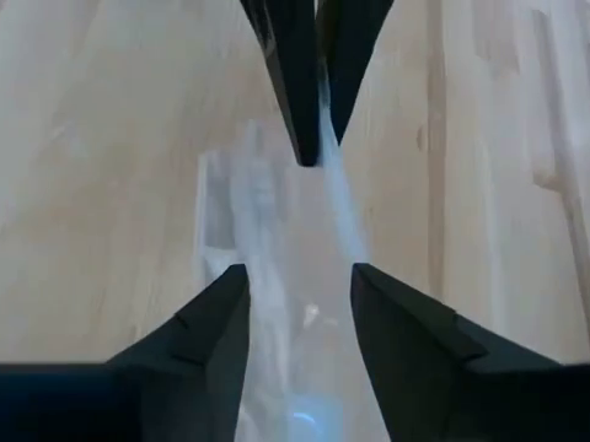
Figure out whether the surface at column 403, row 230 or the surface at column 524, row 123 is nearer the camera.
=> The surface at column 403, row 230.
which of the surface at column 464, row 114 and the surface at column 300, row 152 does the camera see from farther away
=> The surface at column 464, row 114.
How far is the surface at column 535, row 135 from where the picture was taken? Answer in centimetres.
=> 31.5 cm.
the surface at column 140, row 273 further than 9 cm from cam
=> Yes.
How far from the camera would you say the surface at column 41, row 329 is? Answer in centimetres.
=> 16.1 cm.
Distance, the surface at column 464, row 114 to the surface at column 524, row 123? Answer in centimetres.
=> 5.7 cm.
